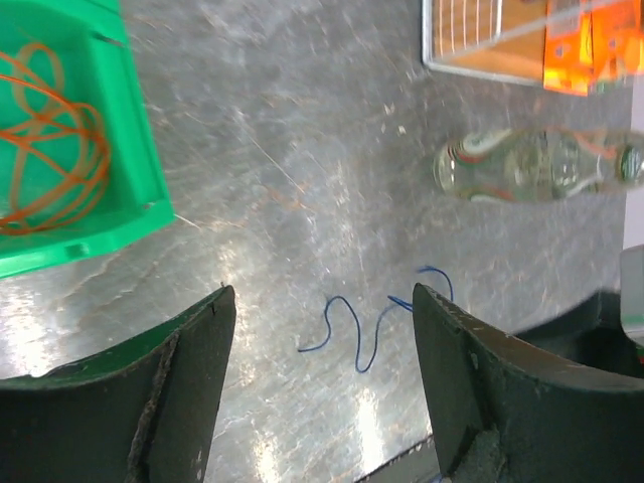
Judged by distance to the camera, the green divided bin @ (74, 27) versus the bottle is closer.
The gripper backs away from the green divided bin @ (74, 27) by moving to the right.
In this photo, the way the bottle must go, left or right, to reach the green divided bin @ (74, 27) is left.
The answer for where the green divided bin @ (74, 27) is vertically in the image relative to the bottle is up.
